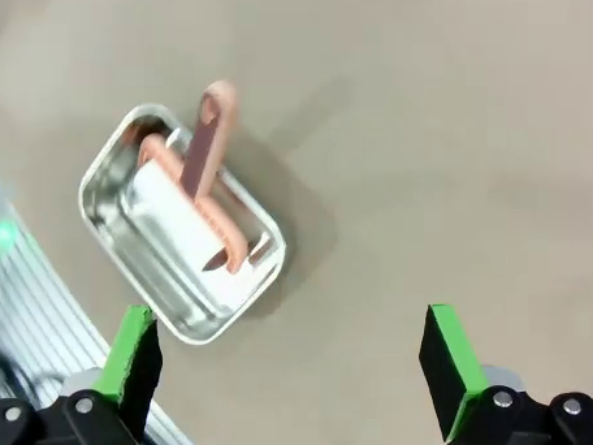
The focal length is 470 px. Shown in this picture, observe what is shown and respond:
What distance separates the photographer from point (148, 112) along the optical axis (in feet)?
1.23

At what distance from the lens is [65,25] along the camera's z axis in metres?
0.48

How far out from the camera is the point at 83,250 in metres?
0.47

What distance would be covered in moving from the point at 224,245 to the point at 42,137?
0.29 metres

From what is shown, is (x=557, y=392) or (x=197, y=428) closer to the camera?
(x=557, y=392)

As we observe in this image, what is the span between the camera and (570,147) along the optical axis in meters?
0.32

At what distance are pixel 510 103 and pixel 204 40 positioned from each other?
0.919 feet

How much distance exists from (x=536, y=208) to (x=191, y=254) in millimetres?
279

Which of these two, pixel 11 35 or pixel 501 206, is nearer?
pixel 501 206

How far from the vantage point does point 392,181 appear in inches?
14.55

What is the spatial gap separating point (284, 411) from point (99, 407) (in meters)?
0.34

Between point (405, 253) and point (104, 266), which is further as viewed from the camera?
point (104, 266)

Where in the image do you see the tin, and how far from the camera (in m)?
(105, 198), 0.423 m

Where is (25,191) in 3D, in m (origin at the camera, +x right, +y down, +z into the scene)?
(-0.322, -0.033, 0.497)

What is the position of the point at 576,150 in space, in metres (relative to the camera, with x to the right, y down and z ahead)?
(0.220, -0.054, 0.322)

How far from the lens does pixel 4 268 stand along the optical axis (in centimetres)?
71.5

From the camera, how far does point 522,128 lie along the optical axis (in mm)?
336

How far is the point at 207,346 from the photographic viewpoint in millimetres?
425
